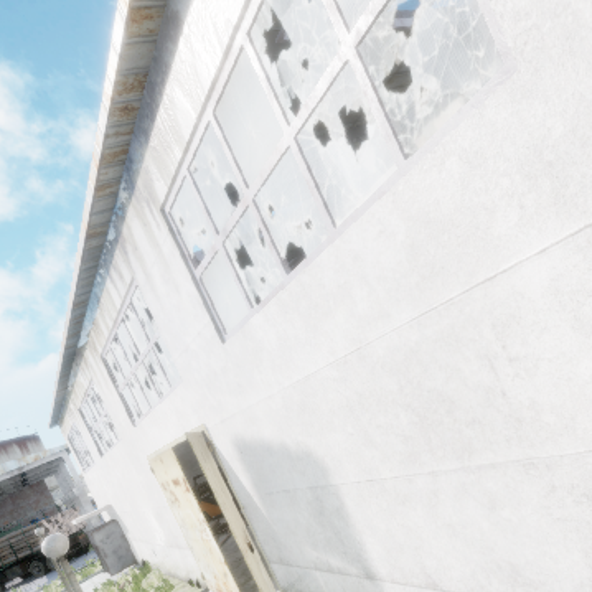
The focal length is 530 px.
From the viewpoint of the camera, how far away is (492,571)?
4219 mm

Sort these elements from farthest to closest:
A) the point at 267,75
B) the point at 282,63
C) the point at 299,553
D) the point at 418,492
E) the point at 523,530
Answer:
the point at 282,63
the point at 299,553
the point at 267,75
the point at 418,492
the point at 523,530

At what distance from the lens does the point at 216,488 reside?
24.2 feet

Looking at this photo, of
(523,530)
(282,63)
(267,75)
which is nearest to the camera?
(523,530)

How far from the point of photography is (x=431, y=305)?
4.08 metres

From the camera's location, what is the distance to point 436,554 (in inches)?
191

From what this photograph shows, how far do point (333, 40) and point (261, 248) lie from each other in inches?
366

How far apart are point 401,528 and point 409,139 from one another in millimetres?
11646

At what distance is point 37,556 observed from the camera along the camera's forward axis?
38.2 meters

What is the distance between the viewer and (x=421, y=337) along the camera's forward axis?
4.26 m

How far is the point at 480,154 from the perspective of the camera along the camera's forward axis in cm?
340

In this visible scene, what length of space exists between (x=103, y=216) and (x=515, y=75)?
818cm

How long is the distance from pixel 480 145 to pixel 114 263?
875 cm

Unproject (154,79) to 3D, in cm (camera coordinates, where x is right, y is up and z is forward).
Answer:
(-158, 244, 704)

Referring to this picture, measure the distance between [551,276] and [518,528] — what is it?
2.13m

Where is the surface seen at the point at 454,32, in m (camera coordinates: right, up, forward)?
(2.92, 4.66, 10.13)

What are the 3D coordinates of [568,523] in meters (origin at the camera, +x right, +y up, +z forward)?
(1.99, -1.66, 3.41)

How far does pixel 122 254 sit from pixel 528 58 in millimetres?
8477

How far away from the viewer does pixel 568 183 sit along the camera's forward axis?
2.94m

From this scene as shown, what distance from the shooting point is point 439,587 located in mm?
4956

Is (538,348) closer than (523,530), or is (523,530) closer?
(538,348)

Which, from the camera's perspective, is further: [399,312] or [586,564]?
[399,312]

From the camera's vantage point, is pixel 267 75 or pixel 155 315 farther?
pixel 155 315
